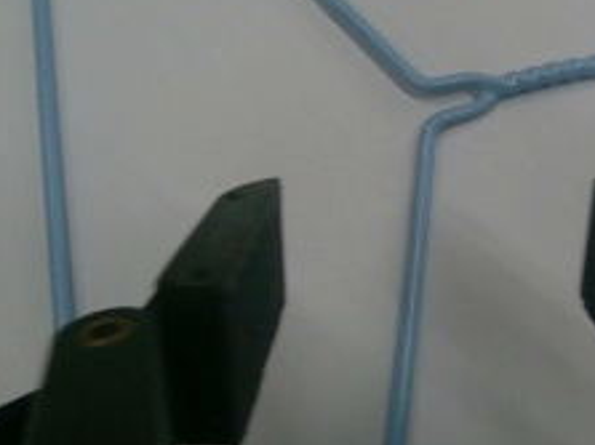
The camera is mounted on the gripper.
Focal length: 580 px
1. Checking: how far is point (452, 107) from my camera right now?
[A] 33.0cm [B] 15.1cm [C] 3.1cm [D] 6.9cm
B
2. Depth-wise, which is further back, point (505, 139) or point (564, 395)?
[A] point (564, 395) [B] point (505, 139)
B
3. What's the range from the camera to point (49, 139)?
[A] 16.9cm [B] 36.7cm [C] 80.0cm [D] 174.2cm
A
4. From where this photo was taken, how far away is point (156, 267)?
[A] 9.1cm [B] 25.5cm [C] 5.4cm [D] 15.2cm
D
